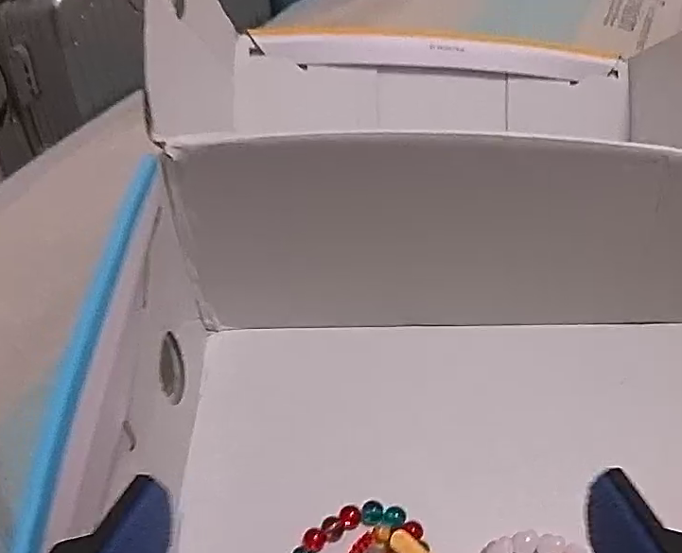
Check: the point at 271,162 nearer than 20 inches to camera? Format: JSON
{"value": true}
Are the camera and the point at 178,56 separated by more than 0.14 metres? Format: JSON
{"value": true}
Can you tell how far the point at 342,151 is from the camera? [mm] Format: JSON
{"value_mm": 248}
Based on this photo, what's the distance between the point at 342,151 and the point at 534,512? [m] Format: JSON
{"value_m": 0.183}
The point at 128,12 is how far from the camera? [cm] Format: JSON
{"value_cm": 65.5}
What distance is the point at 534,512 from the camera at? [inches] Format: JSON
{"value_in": 9.4}
